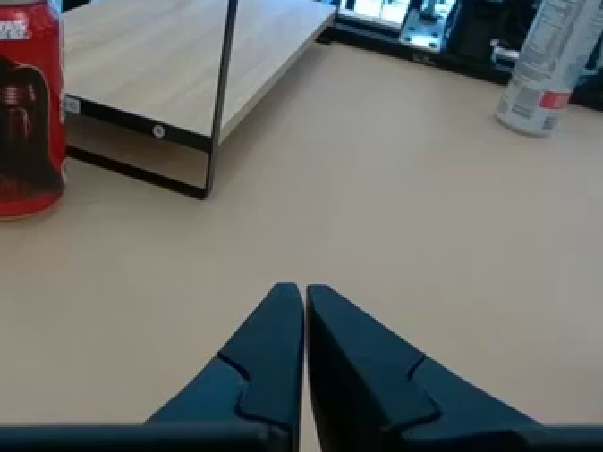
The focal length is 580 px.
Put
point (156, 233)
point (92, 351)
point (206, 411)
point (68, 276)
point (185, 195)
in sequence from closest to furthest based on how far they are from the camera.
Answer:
point (206, 411), point (92, 351), point (68, 276), point (156, 233), point (185, 195)

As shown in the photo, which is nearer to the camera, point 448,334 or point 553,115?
point 448,334

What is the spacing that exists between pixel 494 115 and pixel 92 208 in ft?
1.421

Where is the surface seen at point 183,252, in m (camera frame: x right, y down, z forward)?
(-0.067, 0.015, 0.324)

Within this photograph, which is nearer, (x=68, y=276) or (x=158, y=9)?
(x=68, y=276)

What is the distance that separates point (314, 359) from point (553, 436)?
5.7 centimetres

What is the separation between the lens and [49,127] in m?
0.287

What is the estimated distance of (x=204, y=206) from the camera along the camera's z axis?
36.6cm

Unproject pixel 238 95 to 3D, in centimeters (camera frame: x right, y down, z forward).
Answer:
(-4.6, -9.4, 41.2)

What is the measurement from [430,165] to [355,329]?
1.353ft

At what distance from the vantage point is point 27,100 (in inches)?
10.58

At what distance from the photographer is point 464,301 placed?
346 mm

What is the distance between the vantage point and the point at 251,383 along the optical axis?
6.8cm

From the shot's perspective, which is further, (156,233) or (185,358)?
(156,233)

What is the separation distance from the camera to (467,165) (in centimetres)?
49.6

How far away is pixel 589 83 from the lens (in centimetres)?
67.9

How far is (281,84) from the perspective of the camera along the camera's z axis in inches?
22.15

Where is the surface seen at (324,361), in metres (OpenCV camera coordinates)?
(0.003, 0.020, 0.087)

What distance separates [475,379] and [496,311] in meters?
0.060

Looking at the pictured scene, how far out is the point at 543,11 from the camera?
0.528 meters

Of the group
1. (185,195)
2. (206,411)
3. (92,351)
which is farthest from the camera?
(185,195)

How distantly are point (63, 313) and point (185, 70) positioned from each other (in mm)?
229

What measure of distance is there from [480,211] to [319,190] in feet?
0.397
